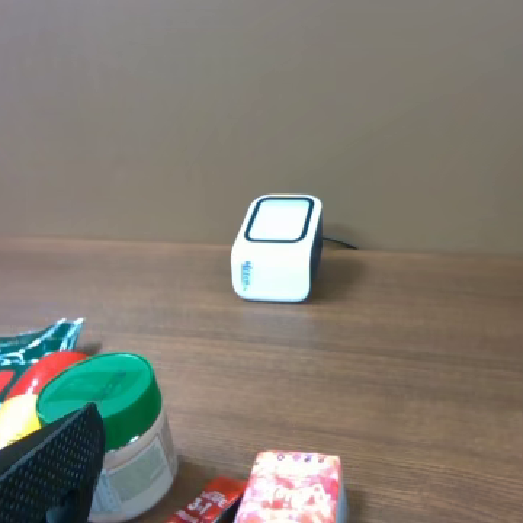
Question: To give the white barcode scanner more sideways clearance from the bottle near x=13, y=423, which way should the white barcode scanner be slid in the image, left or right?
Answer: right

Question: To make more packing room between the gripper and the bottle near x=13, y=423, which direction should the bottle near x=13, y=423 be pushed, as seen from the camera, right or left?
Answer: left

Question: Would the bottle near x=13, y=423 take up less of the picture if it were relocated to the white barcode scanner's position?
Answer: yes

Question: Dragging both straight at the camera, does the green lid reach it after the white barcode scanner?
Answer: no

Question: Imagine arms parked at each side of the frame. Which arm, right or left, would need to stretch less to reach the green lid?
Answer: left

Question: Shove the green lid away from the white barcode scanner: does it go left or right in this picture?
Answer: left

